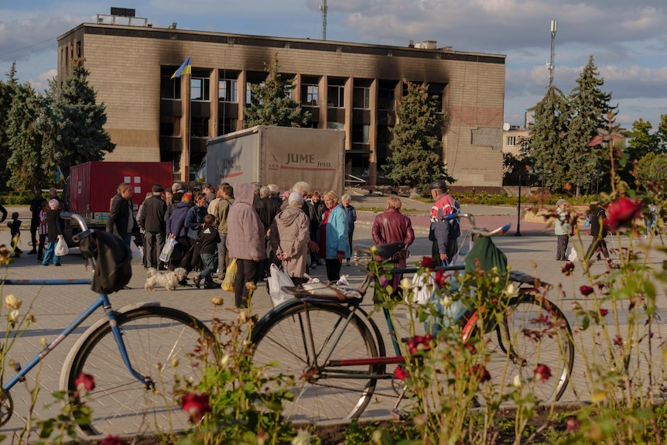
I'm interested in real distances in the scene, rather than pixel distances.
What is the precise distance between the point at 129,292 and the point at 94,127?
152 ft

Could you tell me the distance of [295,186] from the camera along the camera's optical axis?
1354cm

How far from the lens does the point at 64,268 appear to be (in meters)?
19.1

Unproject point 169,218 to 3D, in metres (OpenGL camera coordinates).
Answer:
(-3.02, 0.07, -16.36)

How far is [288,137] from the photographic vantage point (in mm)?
20781

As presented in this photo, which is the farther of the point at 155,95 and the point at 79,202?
the point at 155,95

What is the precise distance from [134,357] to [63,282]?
630 mm

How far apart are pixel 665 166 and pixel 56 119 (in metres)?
55.6

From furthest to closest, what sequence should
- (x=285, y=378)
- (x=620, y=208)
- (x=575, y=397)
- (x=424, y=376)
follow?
(x=575, y=397) → (x=285, y=378) → (x=424, y=376) → (x=620, y=208)

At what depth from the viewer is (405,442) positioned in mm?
3229

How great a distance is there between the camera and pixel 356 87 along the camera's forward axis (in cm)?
7594

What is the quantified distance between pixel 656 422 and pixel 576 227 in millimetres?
1014

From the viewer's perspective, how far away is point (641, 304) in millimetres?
4461

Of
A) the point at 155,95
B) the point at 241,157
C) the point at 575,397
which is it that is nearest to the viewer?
the point at 575,397

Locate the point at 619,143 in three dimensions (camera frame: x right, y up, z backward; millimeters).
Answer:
(1439, 397, -4469)

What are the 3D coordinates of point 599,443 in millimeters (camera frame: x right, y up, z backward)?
(1123, -935, -3752)

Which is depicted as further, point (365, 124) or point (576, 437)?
point (365, 124)

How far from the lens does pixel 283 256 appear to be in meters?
12.0

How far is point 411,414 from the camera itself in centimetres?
459

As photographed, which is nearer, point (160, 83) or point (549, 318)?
point (549, 318)

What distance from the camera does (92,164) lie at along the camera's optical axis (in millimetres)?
24266

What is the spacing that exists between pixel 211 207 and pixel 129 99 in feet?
174

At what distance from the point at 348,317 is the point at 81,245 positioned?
1.62 meters
